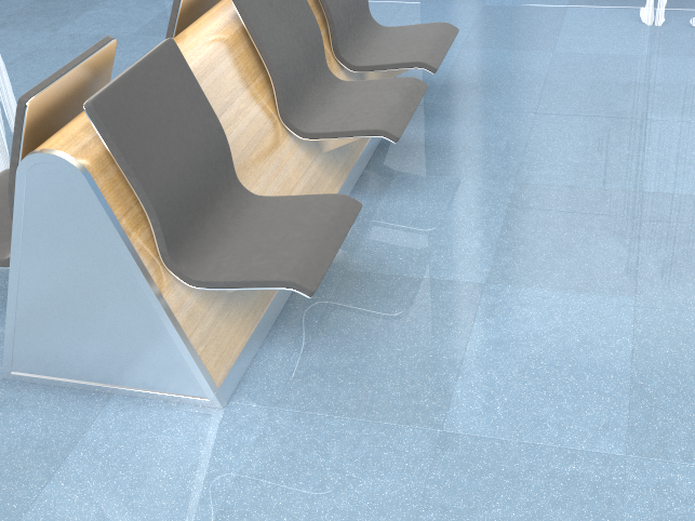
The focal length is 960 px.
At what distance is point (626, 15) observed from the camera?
539cm

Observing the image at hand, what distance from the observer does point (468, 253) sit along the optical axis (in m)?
3.38

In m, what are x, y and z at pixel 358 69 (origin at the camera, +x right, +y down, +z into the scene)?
(0.05, -0.79, 3.96)

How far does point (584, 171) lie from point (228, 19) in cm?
154

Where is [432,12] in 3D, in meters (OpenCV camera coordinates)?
(0.51, -1.47, 5.67)

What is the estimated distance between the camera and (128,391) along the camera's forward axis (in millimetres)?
2844

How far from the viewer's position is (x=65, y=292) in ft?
8.88

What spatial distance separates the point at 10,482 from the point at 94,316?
492 mm

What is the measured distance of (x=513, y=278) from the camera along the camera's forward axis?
10.6 ft

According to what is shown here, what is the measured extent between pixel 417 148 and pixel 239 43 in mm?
1100

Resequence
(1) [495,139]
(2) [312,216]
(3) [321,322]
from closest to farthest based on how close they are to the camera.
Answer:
(2) [312,216], (3) [321,322], (1) [495,139]

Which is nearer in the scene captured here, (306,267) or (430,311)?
(306,267)

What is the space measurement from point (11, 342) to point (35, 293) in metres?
0.22

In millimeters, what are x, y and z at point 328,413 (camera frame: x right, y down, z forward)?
(-55, 434, 2721)

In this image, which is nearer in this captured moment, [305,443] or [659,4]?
[305,443]

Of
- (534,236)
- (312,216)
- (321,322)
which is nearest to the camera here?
(312,216)

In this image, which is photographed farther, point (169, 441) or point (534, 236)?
point (534, 236)

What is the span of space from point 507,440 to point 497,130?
6.50ft

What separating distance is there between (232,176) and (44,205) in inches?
25.2

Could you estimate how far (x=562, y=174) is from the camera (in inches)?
151

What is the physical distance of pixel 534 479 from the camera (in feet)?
8.02

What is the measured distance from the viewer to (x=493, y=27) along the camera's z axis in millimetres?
5371

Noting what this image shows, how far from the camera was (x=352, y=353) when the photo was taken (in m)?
2.94
